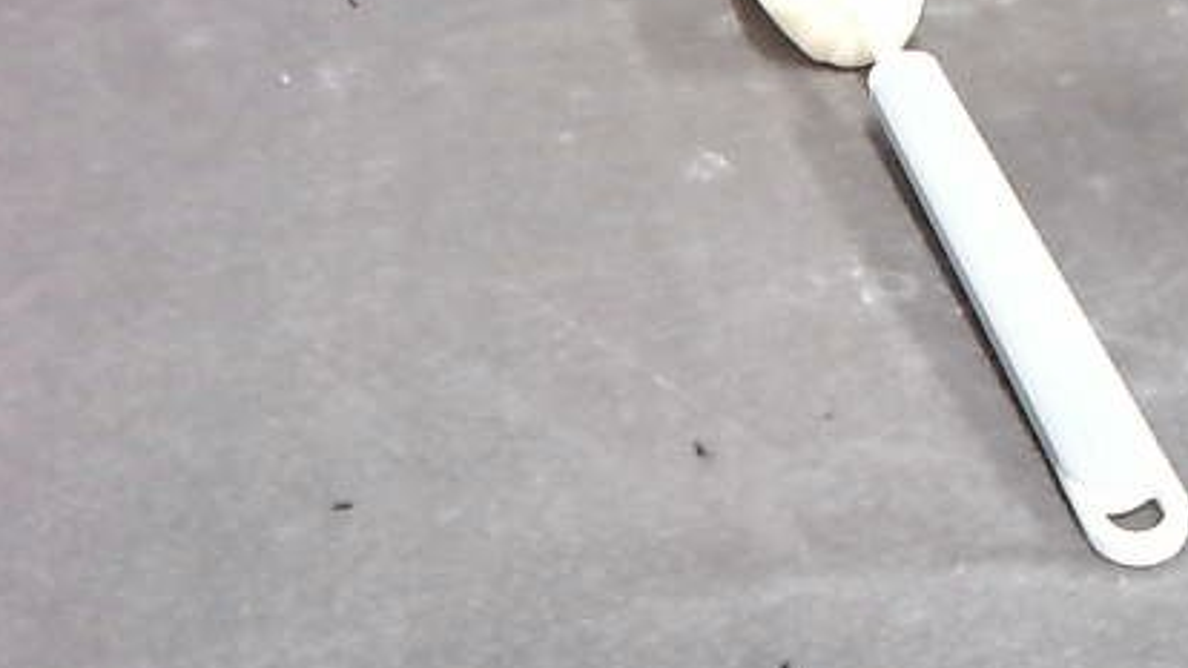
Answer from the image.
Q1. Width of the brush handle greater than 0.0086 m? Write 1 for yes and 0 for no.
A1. 1

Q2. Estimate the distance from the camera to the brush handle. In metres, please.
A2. 0.240 m

